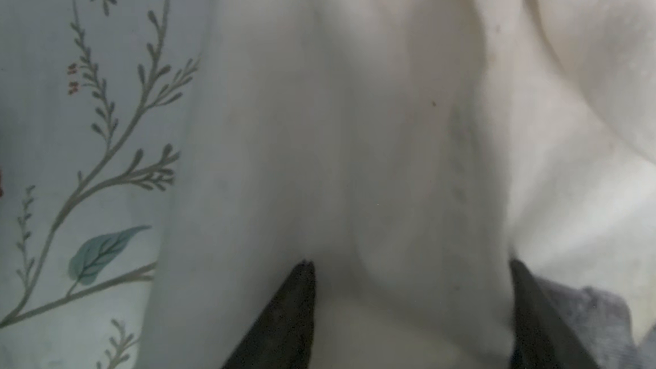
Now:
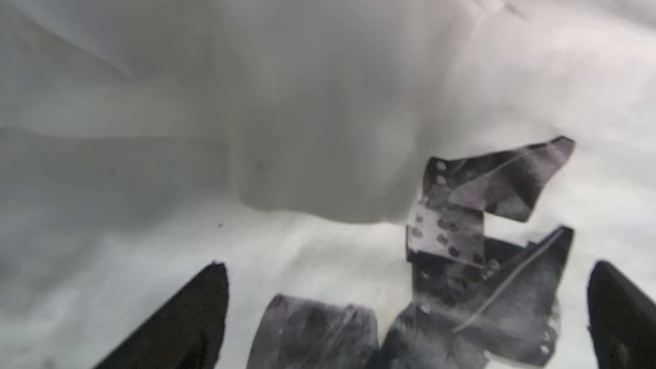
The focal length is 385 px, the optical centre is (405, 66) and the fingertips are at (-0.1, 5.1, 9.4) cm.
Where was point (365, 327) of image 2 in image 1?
[611, 320]
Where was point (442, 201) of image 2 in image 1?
out of view
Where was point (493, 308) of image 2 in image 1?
out of view
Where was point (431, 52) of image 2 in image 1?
out of view
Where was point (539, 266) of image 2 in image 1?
out of view
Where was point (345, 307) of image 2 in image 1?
[582, 288]
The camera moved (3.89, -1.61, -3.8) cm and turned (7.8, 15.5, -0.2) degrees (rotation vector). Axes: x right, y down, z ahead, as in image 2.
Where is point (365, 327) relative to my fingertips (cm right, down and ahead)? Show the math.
Same point in image 1: (611, 320)
Lens distortion: small
Without the rotation = (611, 320) rotated by (-7.8, -15.5, 0.2) degrees = (504, 371)
Parallax in x = 504 − 365 = 139 px
Pixels from centre = 504 − 405 = 99 px
Depth = (focal length × move right − pixels from centre × move ahead) / parallax = (385 × 3.89 − 99 × (-3.8)) / 139 = (1497.65 − (-376.2)) / 139 = 1873.85 / 139 = 13.5 cm
Right of the camera ≈ -1.4 cm
Down from the camera ≈ 8.6 cm
Offset = (right, down, depth) − fingertips = (-1.4, 8.6, 13.5) − (-0.1, 5.1, 9.4) = (-1.3, 3.5, 4.1) cm
Between the fingers? no
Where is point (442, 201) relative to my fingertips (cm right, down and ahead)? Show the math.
Same point in image 1: out of view, so can't triangulate
Depth by eye ≈ 13.9 cm
Right of the camera ≈ 1.3 cm
Down from the camera ≈ 4.5 cm
Offset = (right, down, depth) − fingertips = (1.3, 4.5, 13.9) − (-0.1, 5.1, 9.4) = (1.4, -0.6, 4.5) cm
Between the fingers? no
